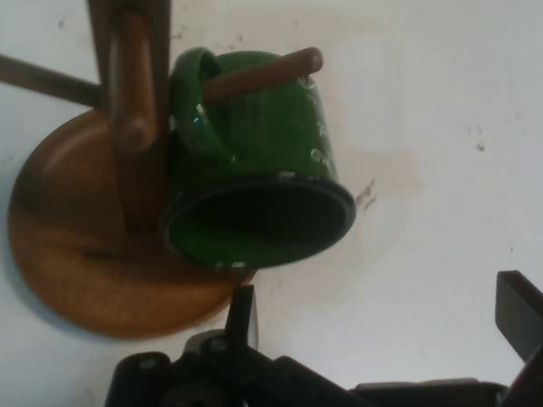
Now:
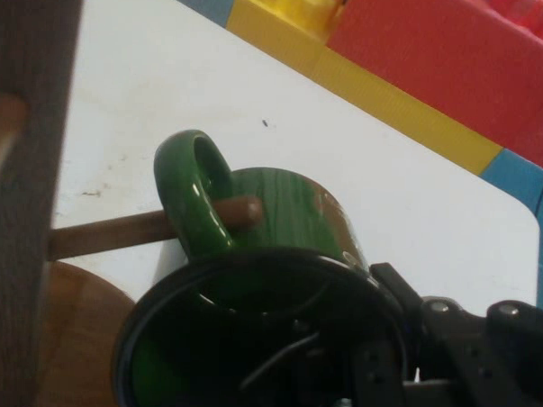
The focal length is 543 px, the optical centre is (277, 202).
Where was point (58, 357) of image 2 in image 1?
hidden
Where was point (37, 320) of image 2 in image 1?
[166, 158]
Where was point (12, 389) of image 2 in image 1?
[154, 206]
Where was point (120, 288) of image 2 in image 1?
hidden
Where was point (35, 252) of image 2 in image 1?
[160, 113]
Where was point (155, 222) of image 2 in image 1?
[241, 80]
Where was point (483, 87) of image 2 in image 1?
out of view
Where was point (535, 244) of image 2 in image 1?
out of view
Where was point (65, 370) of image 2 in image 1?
hidden
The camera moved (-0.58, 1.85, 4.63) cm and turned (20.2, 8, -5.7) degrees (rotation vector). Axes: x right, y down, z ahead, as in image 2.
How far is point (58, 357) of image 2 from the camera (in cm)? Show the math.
Match in image 1: hidden, so can't triangulate
Depth by eye ≈ 27.1 cm
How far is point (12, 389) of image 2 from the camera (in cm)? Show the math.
Match in image 1: (154, 206)
Lens distortion: small
With the camera's turn undone = (154, 206) rotated by (-20.2, -8, 5.7) degrees = (49, 393)
Shift in x = 49 − 12 = 37 px
Pixels from centre = 49 − 277 = -228 px
Depth = (focal length × move right − pixels from centre × move ahead) ÷ shift = (543 × (-0.58) − (-228) × 4.63) ÷ 37 = (-314.94 − (-1055.64)) ÷ 37 = 740.7 ÷ 37 = 20.0 cm
